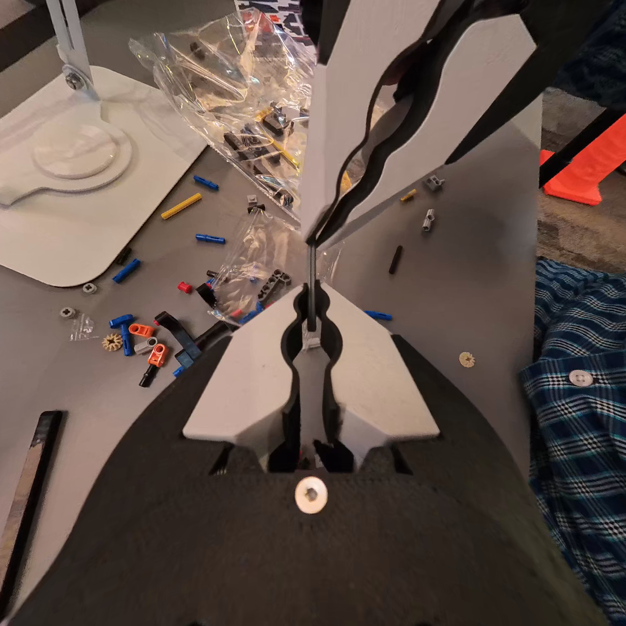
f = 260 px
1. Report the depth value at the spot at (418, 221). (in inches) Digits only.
10.5
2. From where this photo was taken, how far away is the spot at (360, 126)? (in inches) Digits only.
3.8
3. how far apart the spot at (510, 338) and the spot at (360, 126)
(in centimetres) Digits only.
22.8
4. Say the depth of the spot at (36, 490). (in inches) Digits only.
6.1
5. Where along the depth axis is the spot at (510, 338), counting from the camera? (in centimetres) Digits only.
23.3
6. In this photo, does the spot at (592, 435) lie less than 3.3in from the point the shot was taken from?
No.
